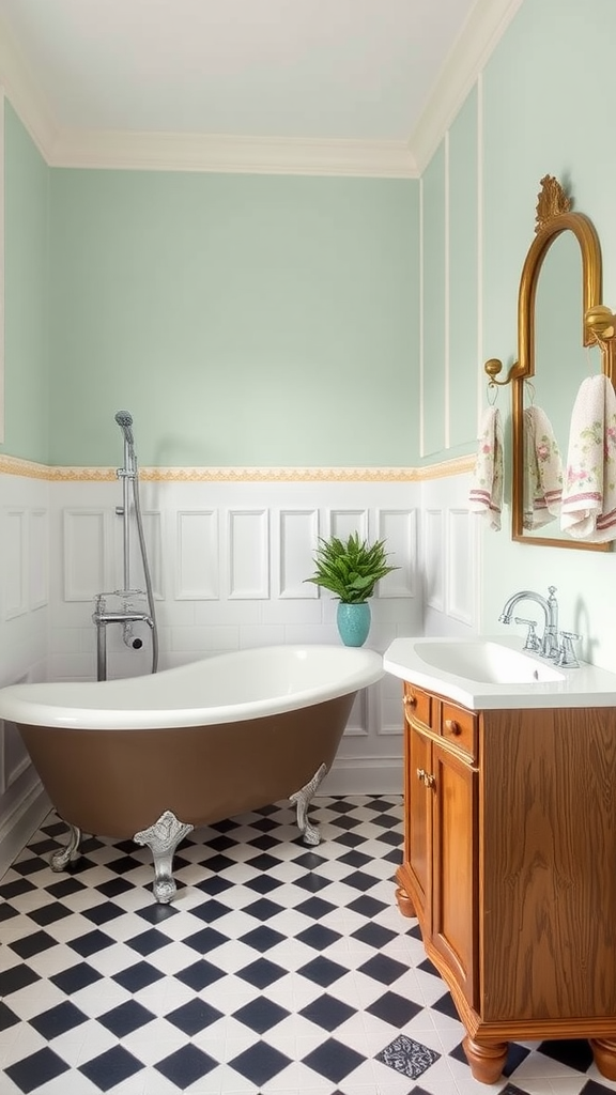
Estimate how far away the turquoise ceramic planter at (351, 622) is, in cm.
358.0
